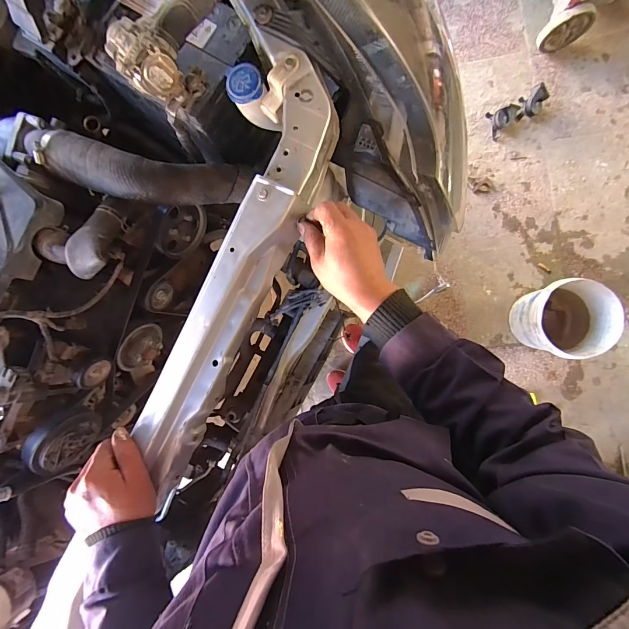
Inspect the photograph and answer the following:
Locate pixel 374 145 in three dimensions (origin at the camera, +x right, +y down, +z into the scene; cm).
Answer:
(8.3, -23.2, 47.1)

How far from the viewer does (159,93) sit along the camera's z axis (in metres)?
0.441

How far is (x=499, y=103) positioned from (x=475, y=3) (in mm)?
471

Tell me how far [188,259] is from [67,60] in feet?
1.197

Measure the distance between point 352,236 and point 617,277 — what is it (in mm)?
1516

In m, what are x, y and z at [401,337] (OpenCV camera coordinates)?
(0.100, 0.026, 0.392)

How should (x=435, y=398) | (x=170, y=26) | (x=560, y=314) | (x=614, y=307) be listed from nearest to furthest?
(x=435, y=398)
(x=170, y=26)
(x=614, y=307)
(x=560, y=314)

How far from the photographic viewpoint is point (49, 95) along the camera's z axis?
0.718 m

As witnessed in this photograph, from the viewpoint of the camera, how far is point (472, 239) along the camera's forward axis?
1.428 metres

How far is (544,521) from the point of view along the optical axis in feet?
0.763

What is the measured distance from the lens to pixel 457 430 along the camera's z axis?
36.3 centimetres

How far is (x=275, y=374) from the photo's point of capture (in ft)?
2.852

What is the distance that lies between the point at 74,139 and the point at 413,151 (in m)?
0.504

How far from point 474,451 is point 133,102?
0.755m

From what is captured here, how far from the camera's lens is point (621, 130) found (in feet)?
4.580

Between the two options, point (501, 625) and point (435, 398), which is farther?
point (435, 398)

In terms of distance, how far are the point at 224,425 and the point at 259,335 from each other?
0.994ft

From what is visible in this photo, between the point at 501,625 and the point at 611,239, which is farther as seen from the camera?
the point at 611,239

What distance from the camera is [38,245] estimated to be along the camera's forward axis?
51.8 centimetres

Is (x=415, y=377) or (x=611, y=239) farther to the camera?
(x=611, y=239)

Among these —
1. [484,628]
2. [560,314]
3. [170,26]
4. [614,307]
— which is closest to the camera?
[484,628]

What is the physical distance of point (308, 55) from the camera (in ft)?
1.513

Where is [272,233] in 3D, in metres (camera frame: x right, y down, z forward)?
(-0.055, -0.106, 0.448)
